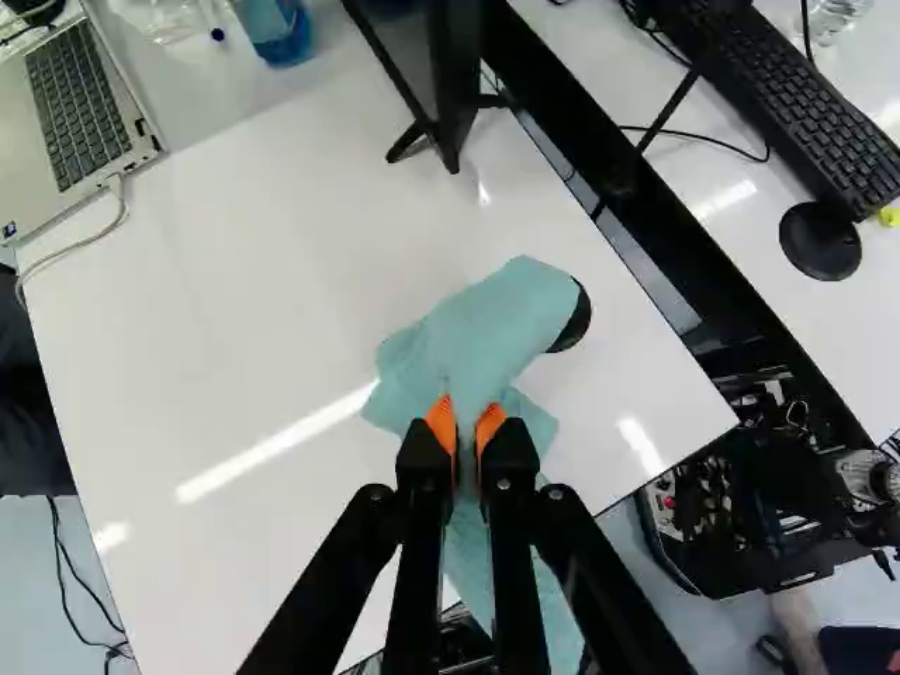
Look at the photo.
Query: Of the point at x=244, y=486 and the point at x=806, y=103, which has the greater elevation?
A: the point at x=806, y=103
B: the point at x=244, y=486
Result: A
